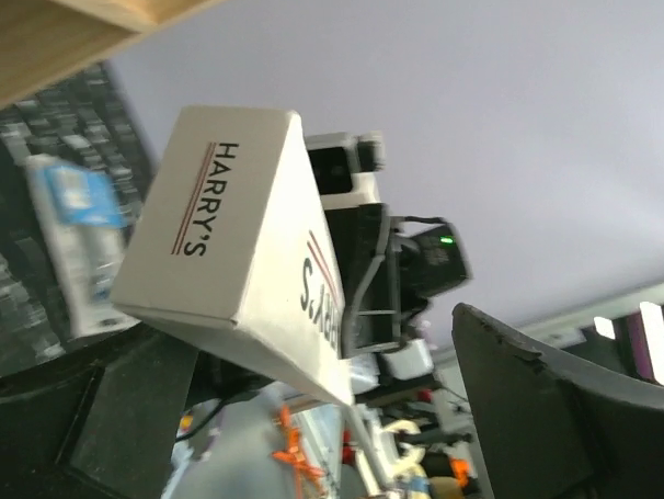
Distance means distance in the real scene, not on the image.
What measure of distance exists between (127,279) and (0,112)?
488mm

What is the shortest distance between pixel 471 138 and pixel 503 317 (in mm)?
349

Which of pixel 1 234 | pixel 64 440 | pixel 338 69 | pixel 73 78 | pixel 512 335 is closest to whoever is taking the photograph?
pixel 64 440

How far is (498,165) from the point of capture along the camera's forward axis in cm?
74.5

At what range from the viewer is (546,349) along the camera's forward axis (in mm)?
100

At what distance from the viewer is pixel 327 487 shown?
0.894 metres

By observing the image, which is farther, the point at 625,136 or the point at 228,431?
the point at 625,136

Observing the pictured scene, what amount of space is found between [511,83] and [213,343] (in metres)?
0.752

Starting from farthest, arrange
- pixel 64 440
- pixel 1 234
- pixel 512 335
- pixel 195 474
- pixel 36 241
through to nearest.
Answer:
1. pixel 195 474
2. pixel 36 241
3. pixel 1 234
4. pixel 512 335
5. pixel 64 440

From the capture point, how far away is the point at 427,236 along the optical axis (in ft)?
1.234

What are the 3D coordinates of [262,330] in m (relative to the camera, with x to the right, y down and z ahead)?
(-0.014, 0.016, 0.085)

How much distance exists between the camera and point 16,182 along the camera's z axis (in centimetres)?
42.2

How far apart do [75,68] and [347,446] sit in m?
1.432

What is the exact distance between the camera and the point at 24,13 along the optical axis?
1.068 ft

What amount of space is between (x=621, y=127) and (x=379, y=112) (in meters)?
0.410

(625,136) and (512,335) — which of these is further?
(625,136)

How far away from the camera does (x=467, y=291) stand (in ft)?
2.644

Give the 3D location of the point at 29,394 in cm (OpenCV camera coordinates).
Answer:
(-4.7, 2.2, 6.5)

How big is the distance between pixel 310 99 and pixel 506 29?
334 millimetres

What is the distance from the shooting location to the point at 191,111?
9.4cm

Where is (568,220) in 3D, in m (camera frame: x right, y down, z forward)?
(0.427, -0.051, 0.765)

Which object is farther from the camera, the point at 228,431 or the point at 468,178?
the point at 468,178

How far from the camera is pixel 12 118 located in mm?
446
